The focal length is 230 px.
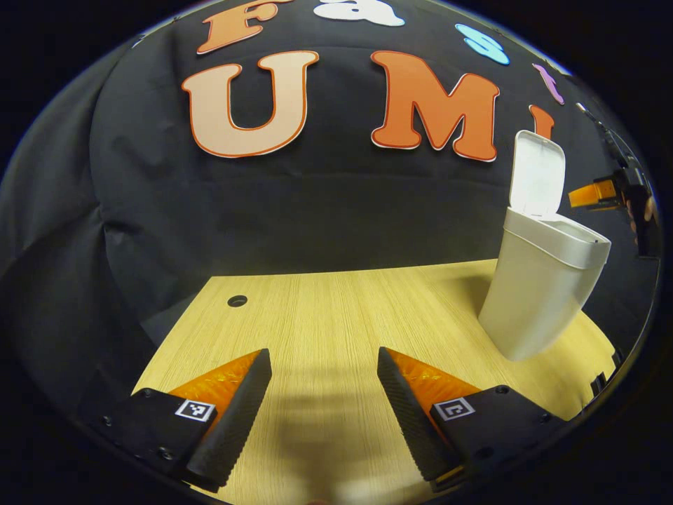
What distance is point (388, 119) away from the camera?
1.280 ft

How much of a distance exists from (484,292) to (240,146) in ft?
2.397

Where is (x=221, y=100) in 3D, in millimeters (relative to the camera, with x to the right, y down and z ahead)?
(-237, -371, 324)

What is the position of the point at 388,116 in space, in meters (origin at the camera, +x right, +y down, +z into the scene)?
(0.114, -0.328, 0.386)

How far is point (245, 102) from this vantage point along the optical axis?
0.338 meters

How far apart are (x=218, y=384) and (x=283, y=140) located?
463mm

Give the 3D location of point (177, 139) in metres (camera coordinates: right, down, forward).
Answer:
(-0.360, -0.300, 0.356)

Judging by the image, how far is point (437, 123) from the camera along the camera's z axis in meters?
0.394

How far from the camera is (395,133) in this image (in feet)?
1.342

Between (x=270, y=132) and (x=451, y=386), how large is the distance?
503 millimetres

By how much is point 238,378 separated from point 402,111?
54.7 cm

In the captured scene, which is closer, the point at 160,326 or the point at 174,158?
the point at 174,158

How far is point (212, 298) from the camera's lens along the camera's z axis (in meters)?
0.535

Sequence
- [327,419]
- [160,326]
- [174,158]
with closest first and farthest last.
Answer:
[327,419], [174,158], [160,326]

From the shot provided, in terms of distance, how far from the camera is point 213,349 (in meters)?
0.380

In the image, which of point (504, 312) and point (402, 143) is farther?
point (402, 143)

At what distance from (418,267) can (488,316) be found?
0.280 m

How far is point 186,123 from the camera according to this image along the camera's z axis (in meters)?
0.340

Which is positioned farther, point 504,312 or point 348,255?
point 348,255

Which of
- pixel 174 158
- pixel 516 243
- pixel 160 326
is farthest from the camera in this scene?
pixel 160 326

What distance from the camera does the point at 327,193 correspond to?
480 millimetres

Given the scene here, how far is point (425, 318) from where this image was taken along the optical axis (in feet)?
1.515

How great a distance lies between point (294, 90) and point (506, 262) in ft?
1.856
